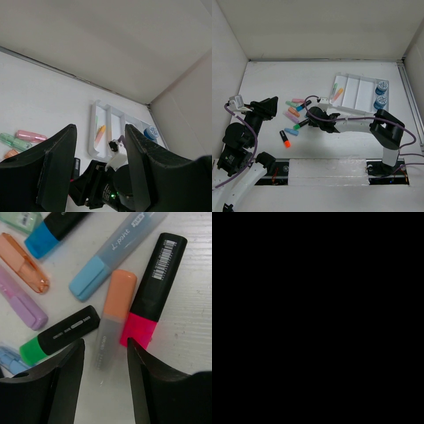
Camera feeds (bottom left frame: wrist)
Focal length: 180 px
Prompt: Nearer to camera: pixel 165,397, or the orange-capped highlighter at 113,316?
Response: Pixel 165,397.

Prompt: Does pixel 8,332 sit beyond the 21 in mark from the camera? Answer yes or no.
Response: No.

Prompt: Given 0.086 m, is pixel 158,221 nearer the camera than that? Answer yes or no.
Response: No.

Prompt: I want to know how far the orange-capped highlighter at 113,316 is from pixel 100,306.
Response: 24 mm.

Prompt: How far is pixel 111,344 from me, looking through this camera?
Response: 173 mm.

